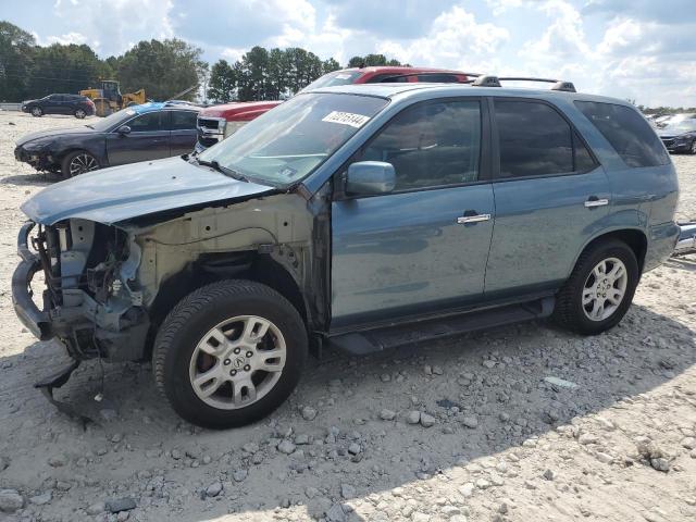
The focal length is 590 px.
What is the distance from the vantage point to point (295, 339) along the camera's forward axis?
11.2ft

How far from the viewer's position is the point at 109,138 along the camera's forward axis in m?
11.4

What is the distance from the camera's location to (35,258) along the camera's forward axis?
12.0ft

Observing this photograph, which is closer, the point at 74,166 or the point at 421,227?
the point at 421,227

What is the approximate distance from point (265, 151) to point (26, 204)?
1.50 m

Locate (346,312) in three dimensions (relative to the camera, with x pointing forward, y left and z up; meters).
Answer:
(3.62, 0.01, -0.32)

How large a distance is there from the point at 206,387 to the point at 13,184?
984 cm

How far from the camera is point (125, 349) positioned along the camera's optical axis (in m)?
3.17

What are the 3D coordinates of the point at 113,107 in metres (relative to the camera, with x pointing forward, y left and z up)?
(52.16, 20.77, 13.64)

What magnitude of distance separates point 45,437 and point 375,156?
2.50 m

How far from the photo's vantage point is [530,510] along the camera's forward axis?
2865mm

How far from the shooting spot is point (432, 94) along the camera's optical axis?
3.88m

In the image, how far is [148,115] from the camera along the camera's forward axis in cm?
1178

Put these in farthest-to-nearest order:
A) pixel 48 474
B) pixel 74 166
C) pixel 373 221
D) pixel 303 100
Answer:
pixel 74 166
pixel 303 100
pixel 373 221
pixel 48 474

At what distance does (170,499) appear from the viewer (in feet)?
9.37

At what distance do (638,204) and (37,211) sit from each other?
4305 millimetres

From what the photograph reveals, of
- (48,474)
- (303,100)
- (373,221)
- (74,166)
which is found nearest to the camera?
(48,474)

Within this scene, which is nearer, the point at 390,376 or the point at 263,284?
the point at 263,284

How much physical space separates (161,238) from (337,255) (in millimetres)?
993

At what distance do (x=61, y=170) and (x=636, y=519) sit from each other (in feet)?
36.9

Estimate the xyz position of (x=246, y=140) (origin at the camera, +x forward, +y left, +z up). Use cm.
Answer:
(432, 75, 88)

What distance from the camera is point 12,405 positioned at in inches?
141

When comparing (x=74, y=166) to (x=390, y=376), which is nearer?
(x=390, y=376)
